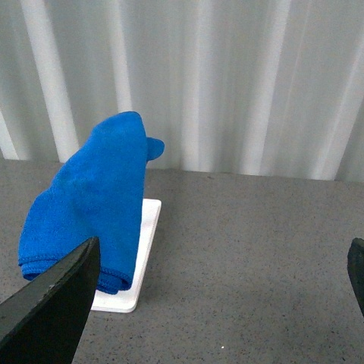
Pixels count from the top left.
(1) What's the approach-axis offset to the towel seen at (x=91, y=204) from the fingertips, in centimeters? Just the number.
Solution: 20.0
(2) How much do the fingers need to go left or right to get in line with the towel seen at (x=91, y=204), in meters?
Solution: left by 0.121
